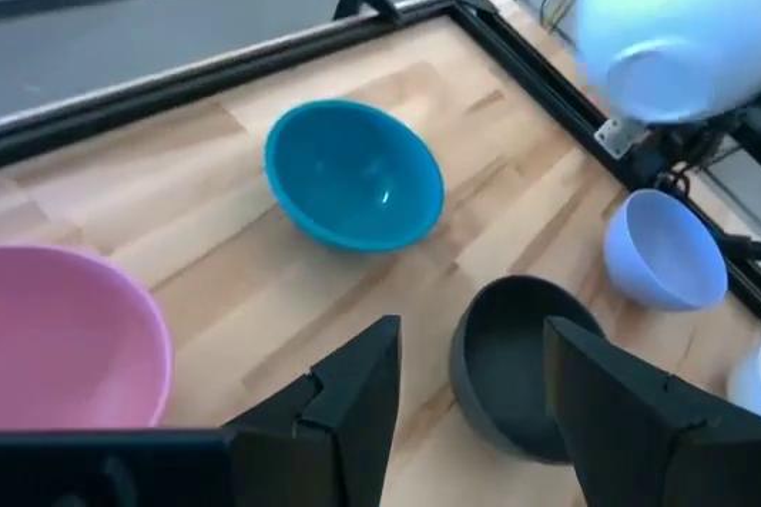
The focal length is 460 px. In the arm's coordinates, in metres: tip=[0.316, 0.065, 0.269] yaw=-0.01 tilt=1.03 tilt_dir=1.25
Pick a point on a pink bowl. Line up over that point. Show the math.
Pink bowl: pixel (71, 343)
Going straight down, the gripper lands at: (267, 490)
Offset right in the image ≈ -0.136 m
Offset up in the image ≈ 0.072 m
Image right, in the arm's axes = (cos(yaw), sin(yaw)) = (cos(-0.01), sin(-0.01)) = (1.000, -0.010)
Image up, in the arm's axes = (-sin(yaw), cos(yaw)) = (0.010, 1.000)
Move = offset right × image right + offset up × image up = -0.136 × (1.000, -0.010) + 0.072 × (0.010, 1.000) = (-0.135, 0.073) m
Goal = tip + move = (0.316, 0.065) + (-0.135, 0.073) = (0.181, 0.138) m
Distance to move = √((-0.135)² + 0.073²) = 0.153 m
Lined up to begin with (within 0.02 m)? 0.153 ≥ 0.02, so no
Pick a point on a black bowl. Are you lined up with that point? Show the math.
Black bowl: pixel (495, 352)
Going straight down, the gripper lands at: (267, 490)
Offset right in the image ≈ 0.170 m
Offset up in the image ≈ 0.118 m
Image right, in the arm's axes = (cos(yaw), sin(yaw)) = (cos(-0.01), sin(-0.01)) = (1.000, -0.010)
Image up, in the arm's axes = (-sin(yaw), cos(yaw)) = (0.010, 1.000)
Move = offset right × image right + offset up × image up = 0.170 × (1.000, -0.010) + 0.118 × (0.010, 1.000) = (0.171, 0.116) m
Goal = tip + move = (0.316, 0.065) + (0.171, 0.116) = (0.487, 0.181) m
Distance to move = √(0.171² + 0.116²) = 0.207 m
Lined up (within 0.02 m)? 0.207 ≥ 0.02, so no
